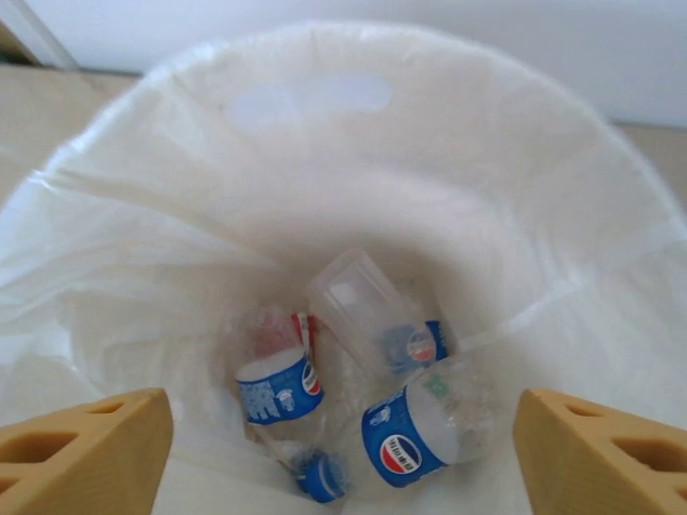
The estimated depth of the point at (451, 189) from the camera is 27.1 cm.
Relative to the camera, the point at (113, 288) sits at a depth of 21.1 cm.
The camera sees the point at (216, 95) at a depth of 20.8 cm.
